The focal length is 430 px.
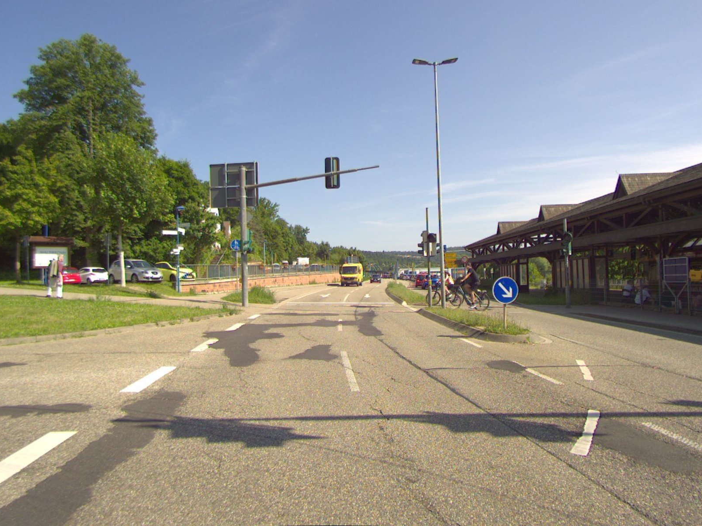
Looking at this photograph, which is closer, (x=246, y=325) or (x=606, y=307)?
(x=246, y=325)

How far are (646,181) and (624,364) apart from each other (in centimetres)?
2148

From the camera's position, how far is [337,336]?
10.2m

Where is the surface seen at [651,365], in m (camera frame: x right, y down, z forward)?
(4.91, 1.61, 7.25)

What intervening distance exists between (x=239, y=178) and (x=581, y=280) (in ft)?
58.4

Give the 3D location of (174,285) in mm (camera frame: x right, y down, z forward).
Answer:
(-10840, 1307, 26073)

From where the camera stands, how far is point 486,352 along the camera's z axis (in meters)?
8.23

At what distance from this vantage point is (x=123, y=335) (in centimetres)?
1004

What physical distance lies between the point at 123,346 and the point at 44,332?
2.86 metres

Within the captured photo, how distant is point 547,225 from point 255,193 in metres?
20.0

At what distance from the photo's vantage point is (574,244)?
79.6 ft

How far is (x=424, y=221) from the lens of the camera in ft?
63.9

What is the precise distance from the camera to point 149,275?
1029 inches

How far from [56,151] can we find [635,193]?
1614 inches

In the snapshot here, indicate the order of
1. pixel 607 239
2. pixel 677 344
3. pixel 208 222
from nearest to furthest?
pixel 677 344, pixel 607 239, pixel 208 222

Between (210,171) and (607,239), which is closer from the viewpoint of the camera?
(210,171)

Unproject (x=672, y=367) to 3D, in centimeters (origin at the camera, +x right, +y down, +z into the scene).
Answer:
(514, 162, 710)

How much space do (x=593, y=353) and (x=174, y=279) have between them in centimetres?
2372

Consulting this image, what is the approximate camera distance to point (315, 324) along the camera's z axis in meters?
12.5

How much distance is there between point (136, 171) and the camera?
2138cm

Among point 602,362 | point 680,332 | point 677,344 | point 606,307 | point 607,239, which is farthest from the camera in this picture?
point 607,239

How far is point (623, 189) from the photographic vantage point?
2398 centimetres

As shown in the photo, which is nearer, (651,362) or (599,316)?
(651,362)
